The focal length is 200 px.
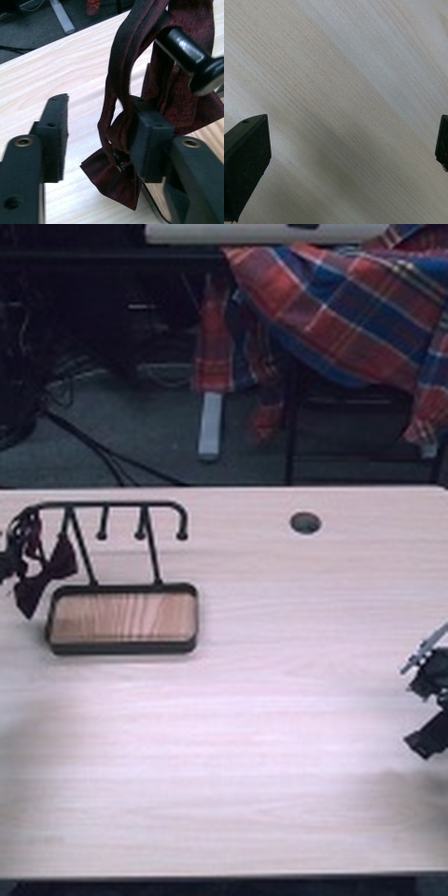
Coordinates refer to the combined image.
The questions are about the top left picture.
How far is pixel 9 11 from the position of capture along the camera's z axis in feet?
4.648

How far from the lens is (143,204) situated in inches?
8.51

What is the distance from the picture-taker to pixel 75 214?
0.697 feet

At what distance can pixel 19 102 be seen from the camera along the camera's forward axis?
0.291 m

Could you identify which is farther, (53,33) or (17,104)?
(53,33)

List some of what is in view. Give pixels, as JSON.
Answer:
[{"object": "dark red bow tie", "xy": [168, 100]}]

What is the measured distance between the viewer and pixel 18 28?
1365mm

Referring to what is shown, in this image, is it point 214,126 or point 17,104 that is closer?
point 214,126

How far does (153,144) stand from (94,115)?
19.3 centimetres

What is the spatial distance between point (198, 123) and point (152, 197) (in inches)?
4.47

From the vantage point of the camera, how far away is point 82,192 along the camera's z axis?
0.734 ft

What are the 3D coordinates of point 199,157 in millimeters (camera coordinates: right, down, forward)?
(29, 15, 73)

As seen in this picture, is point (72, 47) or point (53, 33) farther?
point (53, 33)

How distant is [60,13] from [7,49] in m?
0.436

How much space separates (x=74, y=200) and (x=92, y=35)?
0.883ft

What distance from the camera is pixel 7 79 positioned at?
1.041ft

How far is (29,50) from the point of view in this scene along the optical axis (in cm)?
123.8

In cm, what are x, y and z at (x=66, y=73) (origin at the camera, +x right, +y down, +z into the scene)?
(-7.2, -6.1, 31.4)
